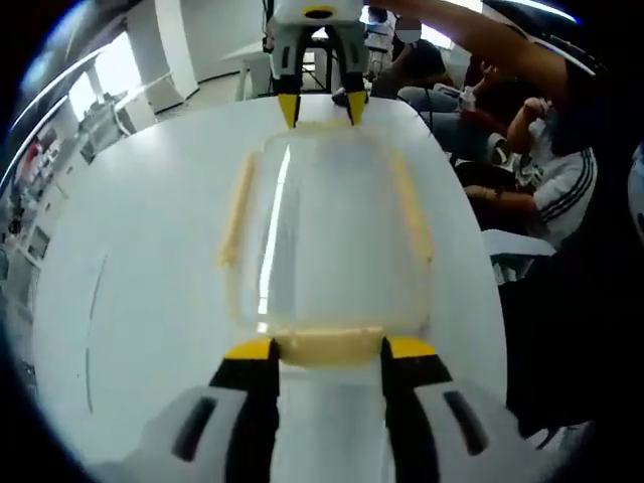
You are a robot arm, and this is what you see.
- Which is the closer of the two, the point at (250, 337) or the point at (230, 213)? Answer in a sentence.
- Of the point at (250, 337) and the point at (230, 213), the lower depth value goes to the point at (250, 337).
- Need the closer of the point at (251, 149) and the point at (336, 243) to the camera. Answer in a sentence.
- Checking the point at (251, 149) against the point at (336, 243), the one with less depth is the point at (336, 243).
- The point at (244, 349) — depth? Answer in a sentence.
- Along the camera's viewing axis, the point at (244, 349) is 9.1 centimeters out.
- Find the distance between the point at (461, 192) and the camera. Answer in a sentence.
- The z-distance from the camera to the point at (461, 192) is 26.9 centimeters.
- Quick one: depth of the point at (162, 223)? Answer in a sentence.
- The camera sees the point at (162, 223) at a depth of 23.7 centimeters.
